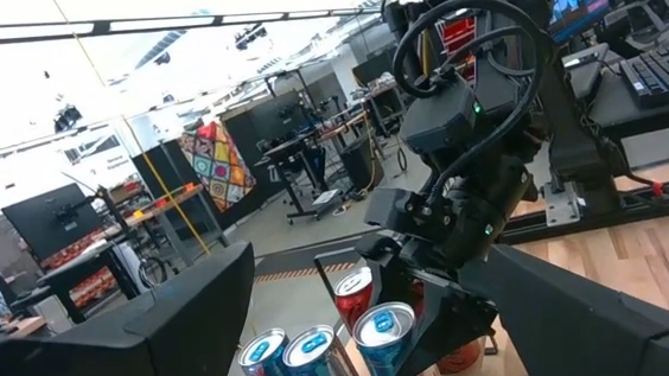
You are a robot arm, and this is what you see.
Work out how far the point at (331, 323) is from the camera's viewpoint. 2323 mm
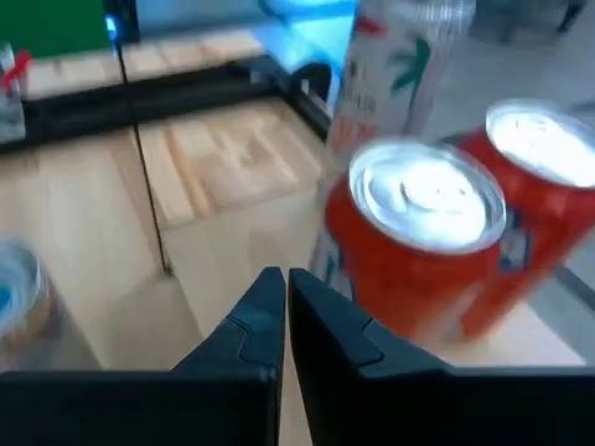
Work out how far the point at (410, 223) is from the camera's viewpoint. 137 mm
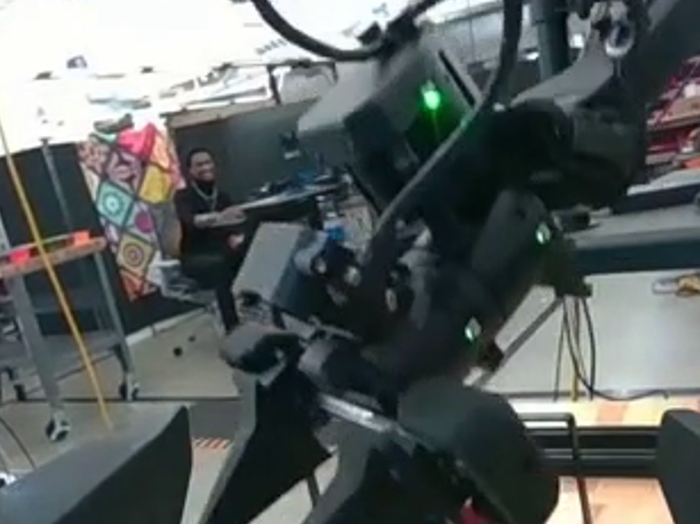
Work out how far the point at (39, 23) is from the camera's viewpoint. 5090 mm
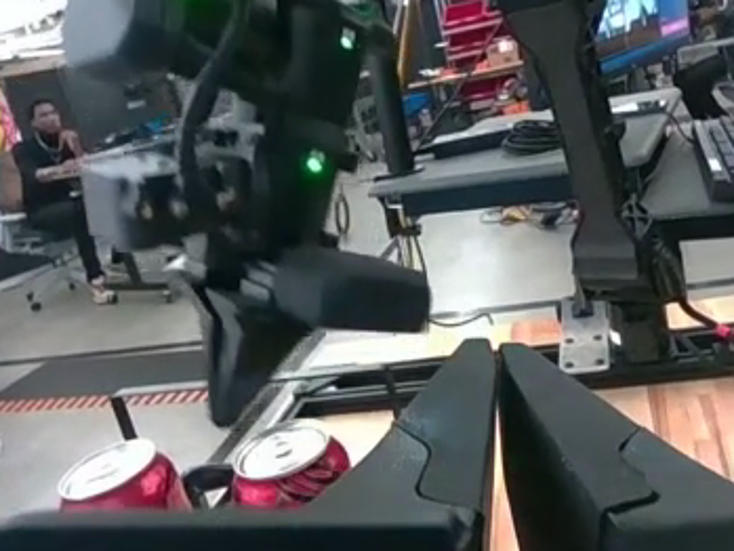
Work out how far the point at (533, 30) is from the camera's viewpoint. 518 mm
